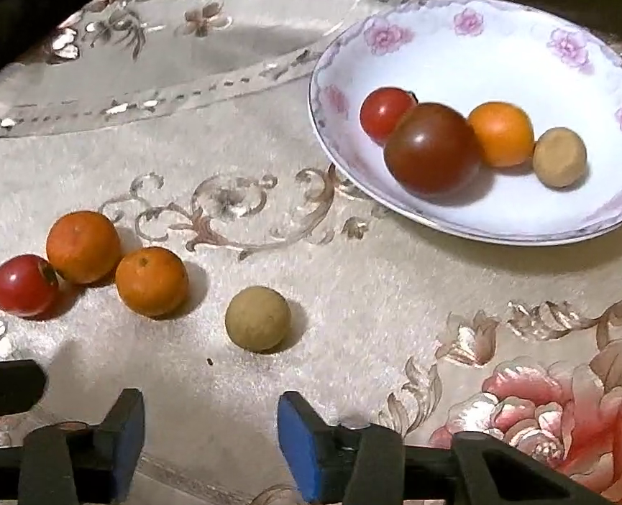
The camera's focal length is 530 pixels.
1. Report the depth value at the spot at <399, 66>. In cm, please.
I'd say 28.9cm.
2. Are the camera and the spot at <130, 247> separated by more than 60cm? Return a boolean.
false
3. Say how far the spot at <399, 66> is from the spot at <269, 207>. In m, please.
The distance is about 0.116m.
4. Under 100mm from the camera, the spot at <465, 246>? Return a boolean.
false
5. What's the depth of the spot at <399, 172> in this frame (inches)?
The camera is 8.8in from the spot at <399, 172>.
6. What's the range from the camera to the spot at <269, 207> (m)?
I'd say 0.256m.
